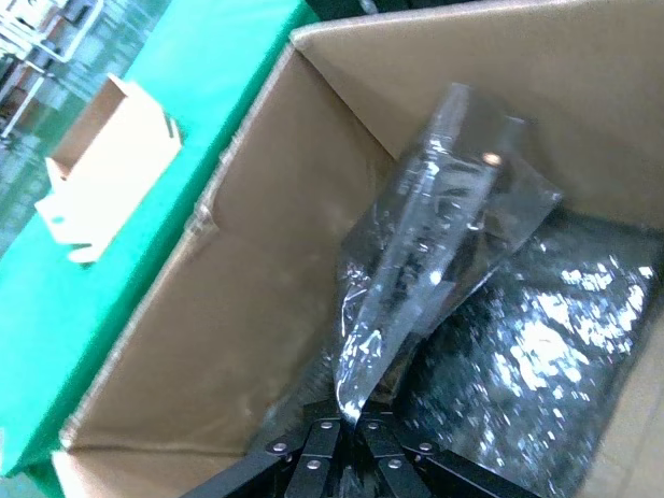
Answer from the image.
Operator: Looking at this photo, what's the depth of the spot at pixel (x=93, y=307)?
Options: 1.36 meters | 0.63 meters
Robot: 0.63 meters
Operator: what is distance of the spot at pixel (x=65, y=17) to the camera
Options: 3.28 meters | 5.84 meters
Robot: 5.84 meters
Operator: what depth is the spot at pixel (x=13, y=227) at
Options: 7.33 meters | 2.24 meters | 1.24 meters | 4.06 meters
Robot: 4.06 meters
